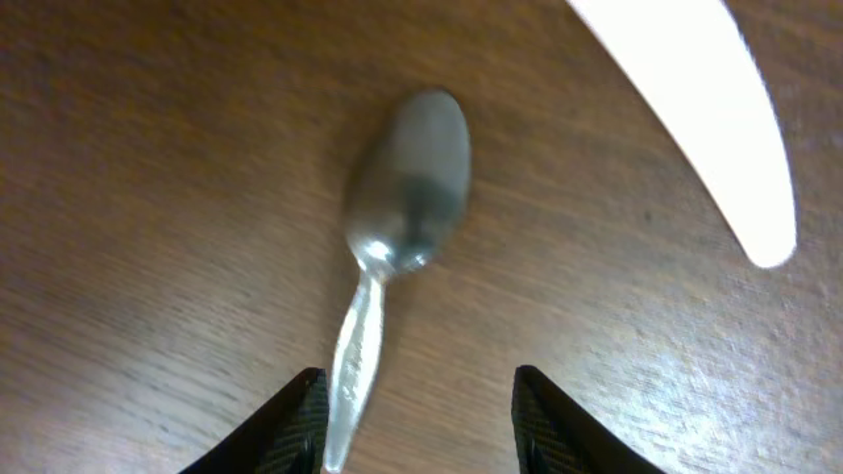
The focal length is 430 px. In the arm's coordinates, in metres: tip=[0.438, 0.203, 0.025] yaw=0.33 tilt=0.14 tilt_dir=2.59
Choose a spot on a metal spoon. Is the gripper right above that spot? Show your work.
Metal spoon: pixel (401, 184)
Where the gripper would land: (430, 314)
Offset right in the image ≈ -0.007 m
Offset up in the image ≈ 0.042 m
Image right, in the arm's axes = (cos(yaw), sin(yaw)) = (cos(0.33), sin(0.33)) = (0.946, 0.324)
Image up, in the arm's axes = (-sin(yaw), cos(yaw)) = (-0.324, 0.946)
Move = offset right × image right + offset up × image up = -0.007 × (0.946, 0.324) + 0.042 × (-0.324, 0.946) = (-0.020, 0.037) m
Goal = tip + move = (0.438, 0.203) + (-0.020, 0.037) = (0.418, 0.240) m
Distance to move = √((-0.020)² + 0.037²) = 0.042 m
Lined up (within 0.02 m)? 0.042 ≥ 0.02, so no
